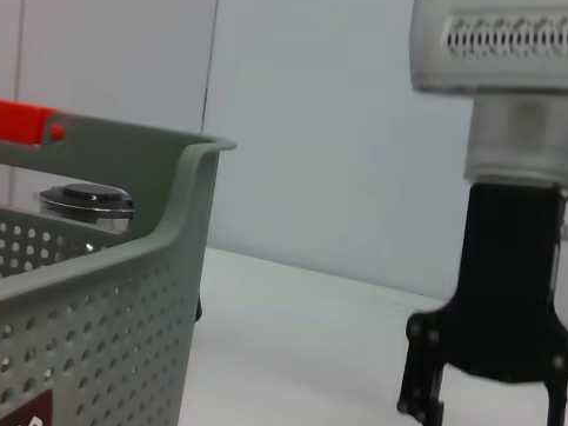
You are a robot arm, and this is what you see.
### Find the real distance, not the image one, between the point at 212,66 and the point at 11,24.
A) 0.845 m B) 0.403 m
B)

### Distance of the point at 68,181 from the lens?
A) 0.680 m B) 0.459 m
A)

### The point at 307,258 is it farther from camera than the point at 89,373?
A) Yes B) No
A)

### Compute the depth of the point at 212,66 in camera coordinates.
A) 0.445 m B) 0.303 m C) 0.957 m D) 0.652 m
C)

